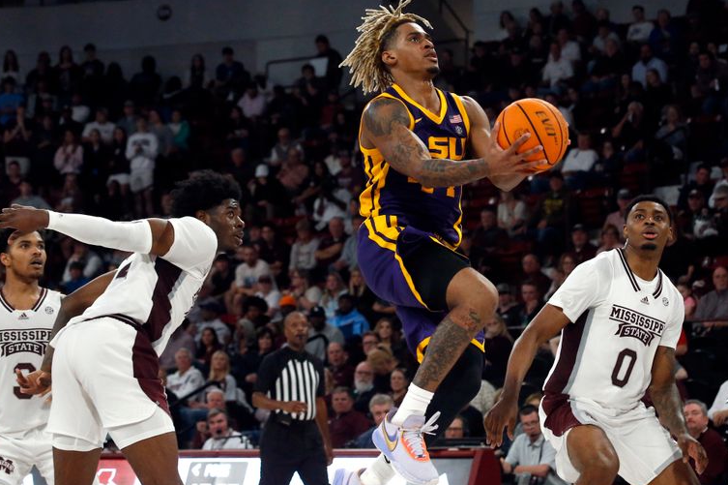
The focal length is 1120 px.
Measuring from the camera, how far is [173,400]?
1318 centimetres

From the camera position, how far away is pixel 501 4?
20500mm

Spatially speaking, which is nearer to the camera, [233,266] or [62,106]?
[233,266]

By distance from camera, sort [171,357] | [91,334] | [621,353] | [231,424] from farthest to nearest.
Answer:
[171,357], [231,424], [621,353], [91,334]

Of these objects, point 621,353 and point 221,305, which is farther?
point 221,305

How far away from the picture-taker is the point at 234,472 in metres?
10.2

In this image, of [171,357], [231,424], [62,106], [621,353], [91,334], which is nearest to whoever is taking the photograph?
[91,334]

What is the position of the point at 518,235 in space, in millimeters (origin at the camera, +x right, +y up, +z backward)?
(2017, 88, -14584)

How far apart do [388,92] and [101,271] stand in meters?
12.3

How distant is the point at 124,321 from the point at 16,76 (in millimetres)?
18404

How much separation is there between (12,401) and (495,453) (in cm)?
475

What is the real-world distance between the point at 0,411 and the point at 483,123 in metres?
3.49

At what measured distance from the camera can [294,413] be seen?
9.56 metres

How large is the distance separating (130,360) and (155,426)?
351 mm

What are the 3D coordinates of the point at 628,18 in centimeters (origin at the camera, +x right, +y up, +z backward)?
(452, 381, -1910)

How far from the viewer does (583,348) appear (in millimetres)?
6829

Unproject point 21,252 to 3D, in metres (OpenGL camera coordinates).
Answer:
(-2.16, -0.06, -7.04)

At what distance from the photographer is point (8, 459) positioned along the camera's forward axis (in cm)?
678

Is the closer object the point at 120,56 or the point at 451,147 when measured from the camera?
the point at 451,147

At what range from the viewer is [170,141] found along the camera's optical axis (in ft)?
65.3

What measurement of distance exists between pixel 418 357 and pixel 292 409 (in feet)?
13.0

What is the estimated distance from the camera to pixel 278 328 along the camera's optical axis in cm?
1403

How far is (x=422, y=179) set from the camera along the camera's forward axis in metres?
5.22
